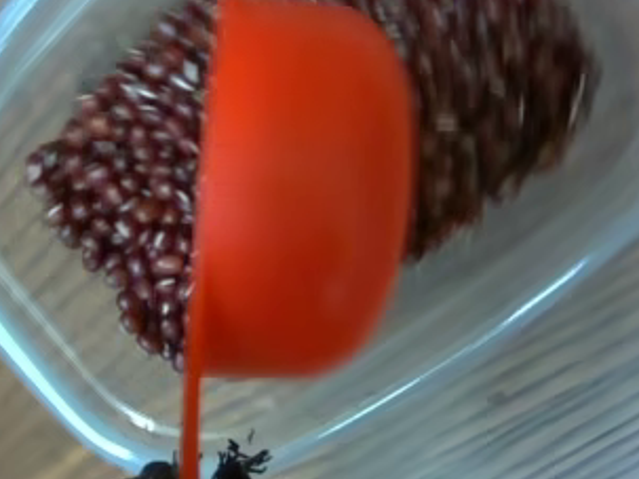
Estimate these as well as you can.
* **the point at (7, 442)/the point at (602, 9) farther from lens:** The point at (7, 442).
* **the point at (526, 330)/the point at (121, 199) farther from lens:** The point at (526, 330).
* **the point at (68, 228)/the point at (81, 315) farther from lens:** The point at (81, 315).
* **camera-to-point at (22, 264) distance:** 227 mm.
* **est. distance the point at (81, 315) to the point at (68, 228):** 59 mm.
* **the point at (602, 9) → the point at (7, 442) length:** 233 mm.
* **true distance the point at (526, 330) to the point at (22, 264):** 166 mm.
